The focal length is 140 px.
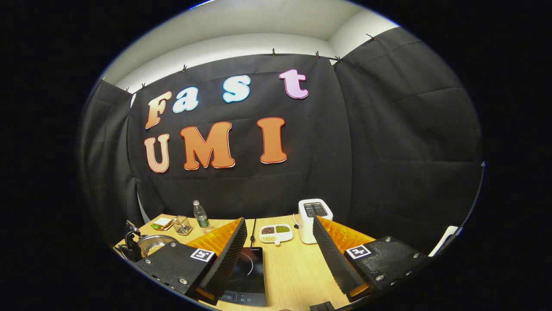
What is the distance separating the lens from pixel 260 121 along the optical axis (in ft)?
2.66

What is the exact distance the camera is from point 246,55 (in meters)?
0.78

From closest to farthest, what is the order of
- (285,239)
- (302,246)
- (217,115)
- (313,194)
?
(302,246), (285,239), (217,115), (313,194)

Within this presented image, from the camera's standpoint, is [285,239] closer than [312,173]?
Yes

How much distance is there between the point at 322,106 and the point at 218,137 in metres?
0.73

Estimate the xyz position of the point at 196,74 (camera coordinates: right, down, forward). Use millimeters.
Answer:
(-622, -734, 739)

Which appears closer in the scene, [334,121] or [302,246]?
[302,246]

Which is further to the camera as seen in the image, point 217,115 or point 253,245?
point 217,115

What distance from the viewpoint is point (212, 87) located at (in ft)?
2.52

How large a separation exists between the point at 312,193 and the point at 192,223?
821 millimetres

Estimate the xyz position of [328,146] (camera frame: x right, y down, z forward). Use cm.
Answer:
(34.5, -8.9, 86.3)

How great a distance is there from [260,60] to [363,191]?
1.31 meters

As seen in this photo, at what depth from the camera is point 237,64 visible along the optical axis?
0.78m

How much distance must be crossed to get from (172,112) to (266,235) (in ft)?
3.52

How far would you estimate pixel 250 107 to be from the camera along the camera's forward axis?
0.80 m

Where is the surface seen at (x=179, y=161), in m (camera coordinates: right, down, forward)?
(-0.650, 0.025, 0.757)

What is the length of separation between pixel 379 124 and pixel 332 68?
0.66 meters

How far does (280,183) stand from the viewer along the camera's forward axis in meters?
0.84

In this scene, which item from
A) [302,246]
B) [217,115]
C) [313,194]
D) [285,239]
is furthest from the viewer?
[313,194]

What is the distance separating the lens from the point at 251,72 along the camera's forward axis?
793 mm

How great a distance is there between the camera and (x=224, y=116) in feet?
2.58

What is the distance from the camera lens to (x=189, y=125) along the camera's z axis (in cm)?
75.9

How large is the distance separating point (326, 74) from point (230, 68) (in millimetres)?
742
